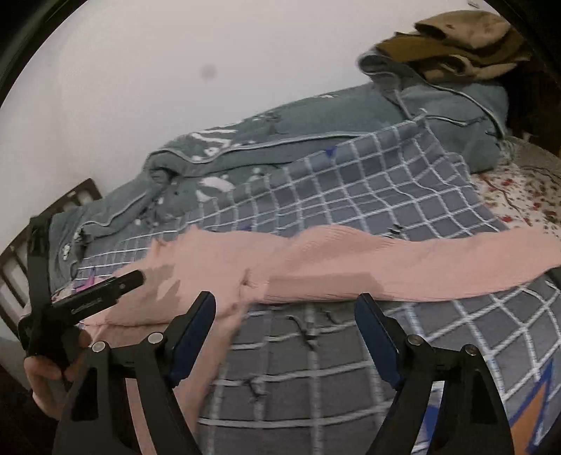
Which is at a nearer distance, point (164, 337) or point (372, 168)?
point (164, 337)

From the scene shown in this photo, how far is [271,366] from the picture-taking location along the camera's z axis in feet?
0.489

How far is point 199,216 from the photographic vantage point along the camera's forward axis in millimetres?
456

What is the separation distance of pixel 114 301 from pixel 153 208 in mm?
406

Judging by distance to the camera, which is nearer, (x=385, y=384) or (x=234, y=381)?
(x=385, y=384)

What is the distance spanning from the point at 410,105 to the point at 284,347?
45.8 centimetres

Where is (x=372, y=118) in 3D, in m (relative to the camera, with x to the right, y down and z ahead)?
(0.177, -0.242, 0.361)

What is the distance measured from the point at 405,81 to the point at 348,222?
1.170 ft

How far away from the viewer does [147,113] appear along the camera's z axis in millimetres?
709

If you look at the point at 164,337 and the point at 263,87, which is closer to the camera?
the point at 164,337

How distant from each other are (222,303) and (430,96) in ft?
1.658

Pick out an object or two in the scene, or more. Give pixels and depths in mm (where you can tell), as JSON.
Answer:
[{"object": "garment", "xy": [316, 259], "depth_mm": 224}, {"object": "floral sheet", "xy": [519, 189]}, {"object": "rumpled grey-blue quilt", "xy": [316, 140], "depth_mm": 383}, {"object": "dark wooden headboard", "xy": [14, 266]}]

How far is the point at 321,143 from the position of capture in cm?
37.7

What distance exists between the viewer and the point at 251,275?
0.259 meters

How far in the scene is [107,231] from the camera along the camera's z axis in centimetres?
51.0

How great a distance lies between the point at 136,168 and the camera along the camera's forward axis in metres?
0.872

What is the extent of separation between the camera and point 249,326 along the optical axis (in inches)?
7.83

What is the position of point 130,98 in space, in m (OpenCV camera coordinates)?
(-0.724, -0.662, 0.655)
